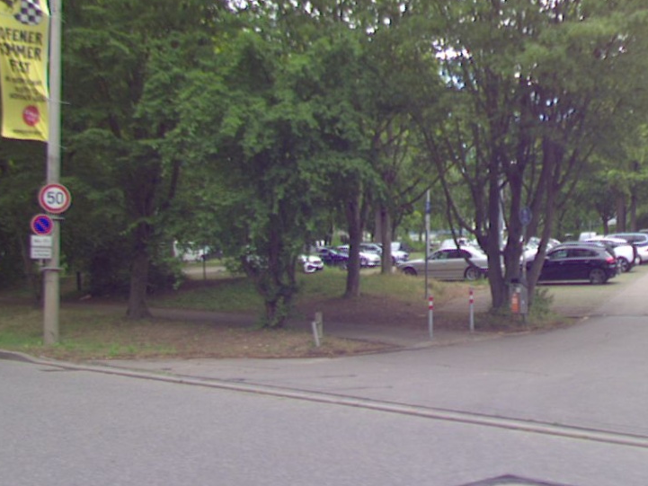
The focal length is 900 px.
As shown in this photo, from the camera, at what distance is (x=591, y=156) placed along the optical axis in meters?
25.9

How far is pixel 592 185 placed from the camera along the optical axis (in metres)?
22.4

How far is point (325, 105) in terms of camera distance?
60.3 feet

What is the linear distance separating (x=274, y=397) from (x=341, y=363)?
4.34 m

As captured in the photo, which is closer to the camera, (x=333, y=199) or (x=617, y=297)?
(x=333, y=199)

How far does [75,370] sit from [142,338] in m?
4.24

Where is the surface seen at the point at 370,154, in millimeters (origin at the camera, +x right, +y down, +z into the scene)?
(1092, -1953, 20447)

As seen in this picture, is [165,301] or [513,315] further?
[165,301]

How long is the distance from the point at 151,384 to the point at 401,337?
7.65 m

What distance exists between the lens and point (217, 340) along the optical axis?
1932 centimetres

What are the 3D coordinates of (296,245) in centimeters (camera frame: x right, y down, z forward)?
(-52, 6, 1848)

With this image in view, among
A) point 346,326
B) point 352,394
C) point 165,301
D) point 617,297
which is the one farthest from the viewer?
point 165,301

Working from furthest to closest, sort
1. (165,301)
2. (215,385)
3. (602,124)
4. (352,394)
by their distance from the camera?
(165,301) → (602,124) → (215,385) → (352,394)

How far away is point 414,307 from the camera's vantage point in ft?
89.7

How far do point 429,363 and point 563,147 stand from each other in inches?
329

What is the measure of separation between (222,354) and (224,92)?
225 inches

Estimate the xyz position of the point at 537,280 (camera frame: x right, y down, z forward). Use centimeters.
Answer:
(528, 91, 2170)

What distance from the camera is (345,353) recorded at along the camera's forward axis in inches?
704

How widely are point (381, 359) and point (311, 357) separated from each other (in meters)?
1.54

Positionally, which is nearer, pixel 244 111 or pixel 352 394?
pixel 352 394

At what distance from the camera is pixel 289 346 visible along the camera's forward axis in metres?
18.4

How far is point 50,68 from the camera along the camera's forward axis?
19.9m

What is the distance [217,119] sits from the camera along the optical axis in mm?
18379
